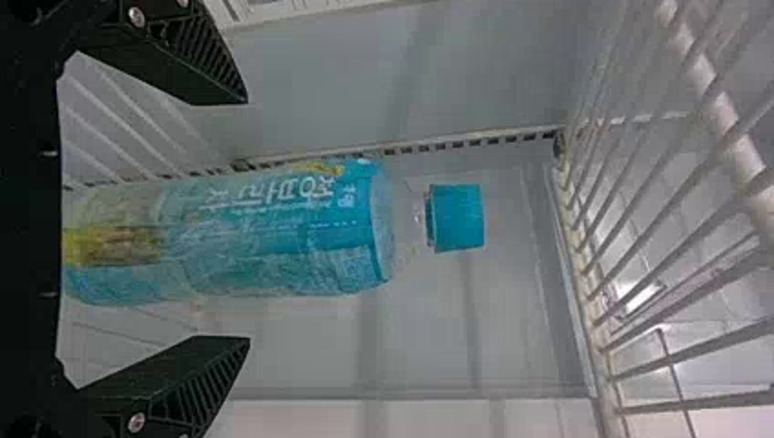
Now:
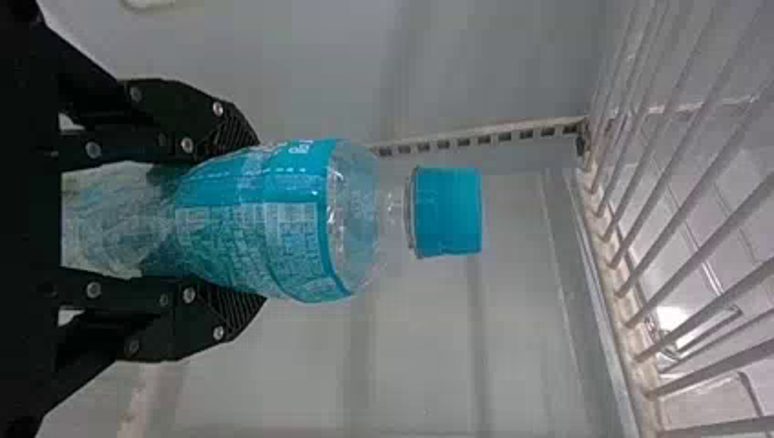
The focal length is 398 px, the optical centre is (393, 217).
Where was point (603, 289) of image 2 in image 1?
[571, 269]
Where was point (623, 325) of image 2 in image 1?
[585, 298]
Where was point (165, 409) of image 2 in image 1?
hidden
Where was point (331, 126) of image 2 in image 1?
[343, 130]
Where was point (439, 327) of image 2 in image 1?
[437, 302]
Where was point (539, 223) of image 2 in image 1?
[521, 214]
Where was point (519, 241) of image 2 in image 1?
[504, 229]
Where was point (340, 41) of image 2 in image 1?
[358, 62]
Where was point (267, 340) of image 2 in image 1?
[289, 315]
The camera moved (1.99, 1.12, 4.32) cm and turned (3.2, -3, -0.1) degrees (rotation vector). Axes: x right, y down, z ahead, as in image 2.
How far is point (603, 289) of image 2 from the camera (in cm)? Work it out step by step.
In image 1: (571, 269)
Lens distortion: small
Corrected for the turn = (571, 269) rotated by (-3.2, 3, 0.1) degrees = (598, 294)
Shift in x = 598 - 603 = -5 px, too small to triangulate
Estimated depth: about 23.3 cm
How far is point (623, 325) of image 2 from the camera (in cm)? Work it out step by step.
In image 1: (585, 298)
Lens distortion: small
Corrected for the turn = (585, 298) rotated by (-3.2, 3, 0.1) degrees = (614, 324)
Shift in x = 614 - 623 = -9 px, too small to triangulate
Estimated depth: about 21.1 cm
